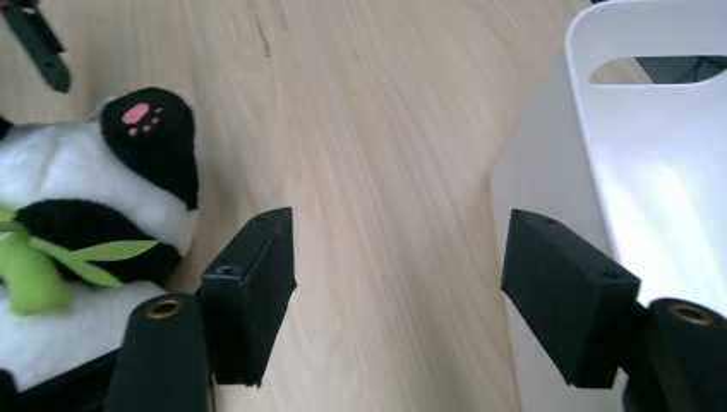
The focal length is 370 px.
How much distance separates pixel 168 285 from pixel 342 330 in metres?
0.135

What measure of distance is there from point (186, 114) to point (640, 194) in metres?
0.348

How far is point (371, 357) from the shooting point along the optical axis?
0.261m

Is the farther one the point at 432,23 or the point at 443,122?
the point at 432,23

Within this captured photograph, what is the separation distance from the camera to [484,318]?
0.271 metres

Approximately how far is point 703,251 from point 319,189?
1.009 feet

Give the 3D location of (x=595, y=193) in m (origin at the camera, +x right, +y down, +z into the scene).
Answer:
(0.096, -0.005, 0.153)

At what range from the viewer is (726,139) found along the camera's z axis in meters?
0.278

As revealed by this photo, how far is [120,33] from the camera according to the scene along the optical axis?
37.1 centimetres

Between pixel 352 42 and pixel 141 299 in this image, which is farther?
pixel 352 42

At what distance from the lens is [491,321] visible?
0.886 feet

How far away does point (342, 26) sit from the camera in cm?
37.5

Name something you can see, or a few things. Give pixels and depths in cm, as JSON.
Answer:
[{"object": "green bamboo stalk", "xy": [33, 278], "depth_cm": 16.4}, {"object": "plush panda", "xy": [95, 213], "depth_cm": 19.1}, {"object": "white plastic bin", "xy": [592, 162], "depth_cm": 15.6}]

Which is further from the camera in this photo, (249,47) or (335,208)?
(249,47)

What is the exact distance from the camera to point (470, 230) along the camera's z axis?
0.296 metres

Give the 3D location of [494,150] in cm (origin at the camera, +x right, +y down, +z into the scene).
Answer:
(11.4, -4.8, 32.4)

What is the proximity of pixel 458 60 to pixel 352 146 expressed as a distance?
140 millimetres

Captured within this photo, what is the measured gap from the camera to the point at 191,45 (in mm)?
365
